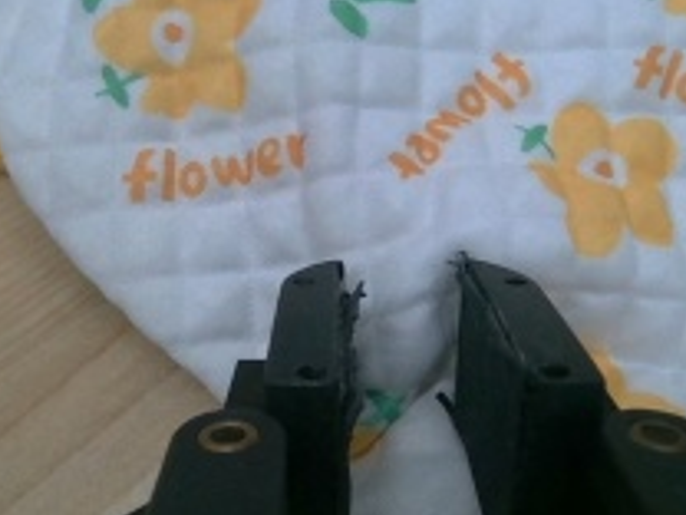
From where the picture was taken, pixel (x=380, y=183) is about 0.097 m away.
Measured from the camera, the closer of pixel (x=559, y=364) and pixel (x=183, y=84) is pixel (x=559, y=364).
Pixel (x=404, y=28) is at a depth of 0.121 m.
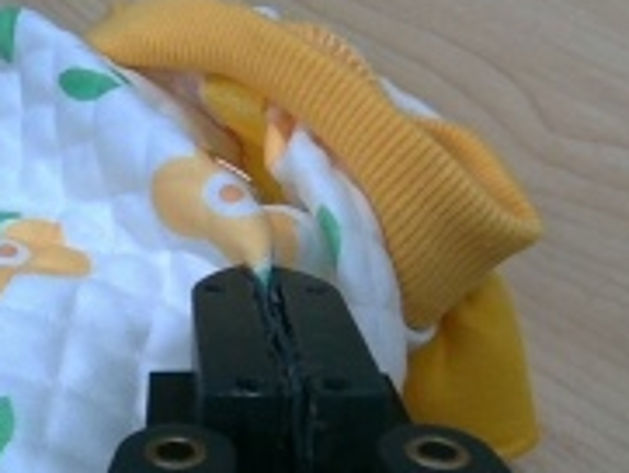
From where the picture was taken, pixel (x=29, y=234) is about 0.117 m away.
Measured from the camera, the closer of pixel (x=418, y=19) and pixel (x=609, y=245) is pixel (x=609, y=245).
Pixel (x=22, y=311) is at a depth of 0.097 m.
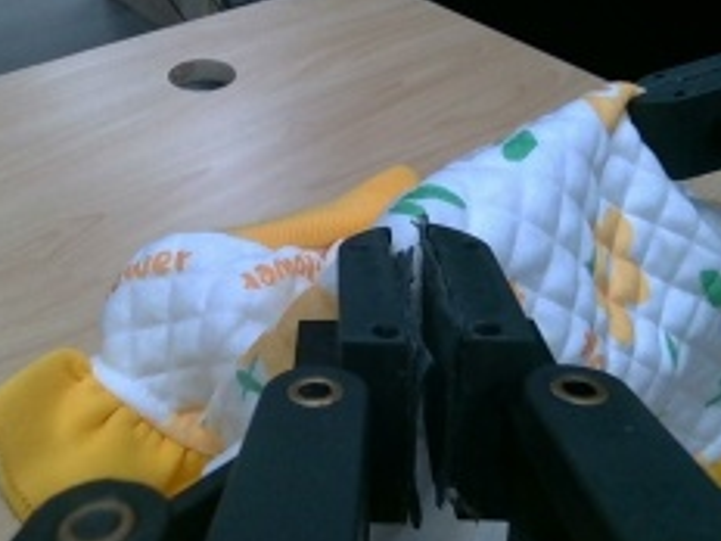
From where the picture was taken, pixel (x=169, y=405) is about 0.176 m away.
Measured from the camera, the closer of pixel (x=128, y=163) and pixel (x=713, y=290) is pixel (x=713, y=290).
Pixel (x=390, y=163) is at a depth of 0.429 m.
